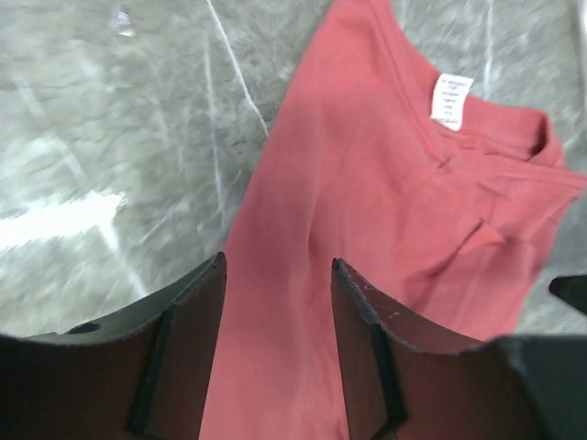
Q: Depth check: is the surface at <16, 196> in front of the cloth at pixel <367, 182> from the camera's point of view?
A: Yes
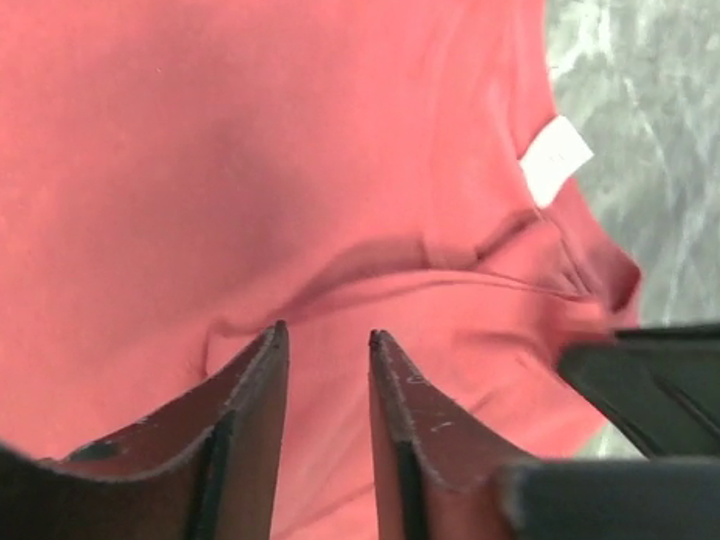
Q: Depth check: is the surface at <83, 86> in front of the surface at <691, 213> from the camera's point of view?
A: Yes
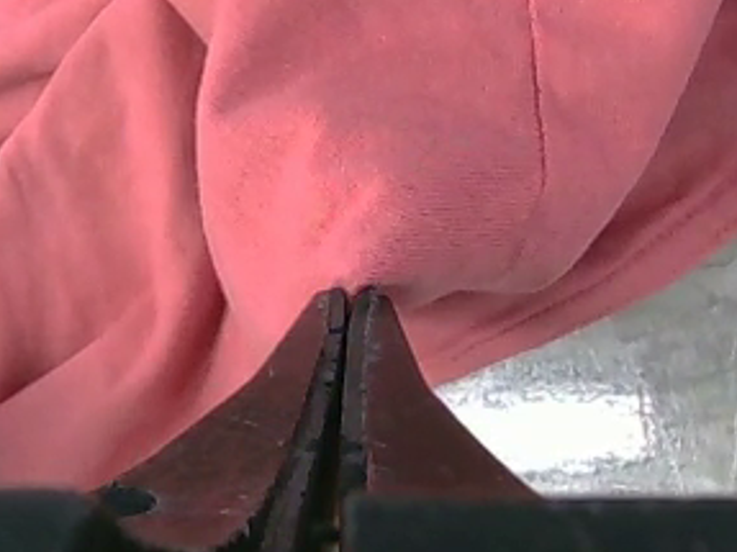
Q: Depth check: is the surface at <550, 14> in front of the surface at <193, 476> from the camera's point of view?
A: No
